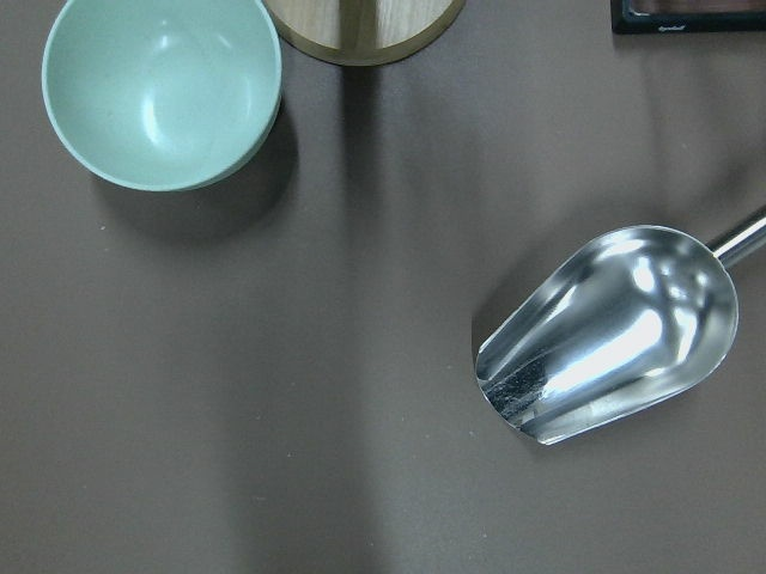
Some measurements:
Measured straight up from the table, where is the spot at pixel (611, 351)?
2 centimeters
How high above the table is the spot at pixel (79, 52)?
4 centimeters
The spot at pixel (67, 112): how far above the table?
5 centimeters
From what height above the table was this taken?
35 centimeters
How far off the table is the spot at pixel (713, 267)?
4 centimeters
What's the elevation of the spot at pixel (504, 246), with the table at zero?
0 centimeters
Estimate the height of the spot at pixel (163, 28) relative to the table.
2 centimeters
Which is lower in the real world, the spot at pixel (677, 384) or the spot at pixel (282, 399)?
The spot at pixel (282, 399)
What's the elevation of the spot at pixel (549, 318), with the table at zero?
2 centimeters
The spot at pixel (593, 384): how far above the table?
2 centimeters
